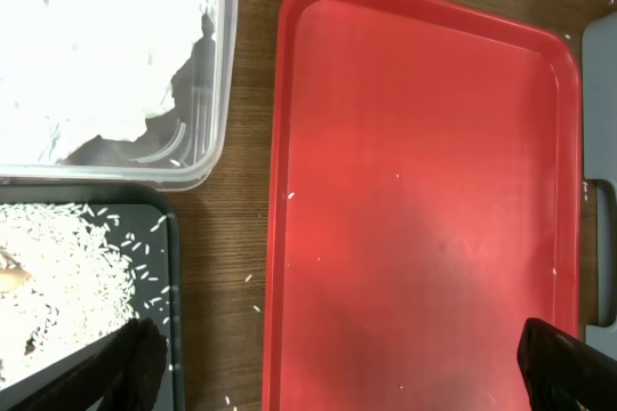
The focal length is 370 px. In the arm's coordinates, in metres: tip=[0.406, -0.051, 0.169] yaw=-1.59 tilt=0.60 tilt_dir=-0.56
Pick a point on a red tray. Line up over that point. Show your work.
Red tray: pixel (426, 177)
Where the gripper would land: (256, 265)
Offset right in the image ≈ 0.140 m
Offset up in the image ≈ 0.070 m
Image right, in the arm's axes = (cos(yaw), sin(yaw)) = (cos(-1.59), sin(-1.59)) = (-0.019, -1.000)
Image up, in the arm's axes = (-sin(yaw), cos(yaw)) = (1.000, -0.019)
Move = offset right * image right + offset up * image up = 0.140 * (-0.019, -1.000) + 0.070 * (1.000, -0.019) = (0.067, -0.141) m
Target = tip + move = (0.406, -0.051) + (0.067, -0.141) = (0.473, -0.192) m
Length of the move = sqrt(0.067^2 + (-0.141)^2) = 0.156 m
Already lined up (within 0.02 m)? 0.156 >= 0.02, so no
